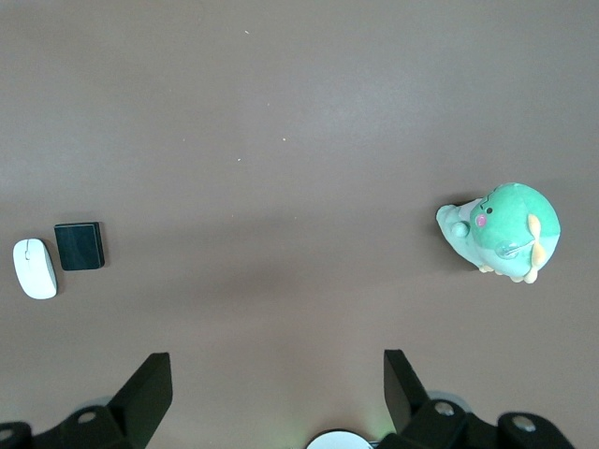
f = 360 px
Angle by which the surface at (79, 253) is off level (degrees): 1
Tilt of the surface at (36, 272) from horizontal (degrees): 9
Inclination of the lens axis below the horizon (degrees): 79
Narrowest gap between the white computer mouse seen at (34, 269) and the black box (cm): 1.7
